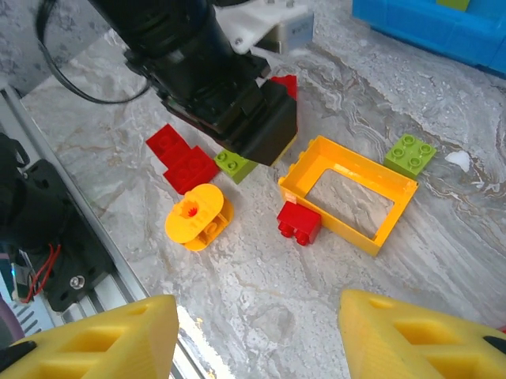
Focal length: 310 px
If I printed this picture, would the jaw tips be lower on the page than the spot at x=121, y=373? No
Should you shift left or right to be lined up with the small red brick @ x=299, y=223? Right
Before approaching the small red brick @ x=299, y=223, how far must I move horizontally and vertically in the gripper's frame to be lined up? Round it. Right 4 cm, down 6 cm
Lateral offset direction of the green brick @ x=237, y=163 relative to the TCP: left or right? Left
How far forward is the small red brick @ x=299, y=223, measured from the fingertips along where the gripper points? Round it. Roughly 15 cm
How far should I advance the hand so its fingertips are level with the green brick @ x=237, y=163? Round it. Roughly 22 cm
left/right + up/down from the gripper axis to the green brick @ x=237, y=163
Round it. Left 2 cm, down 4 cm
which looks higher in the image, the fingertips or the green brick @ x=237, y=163 The green brick @ x=237, y=163
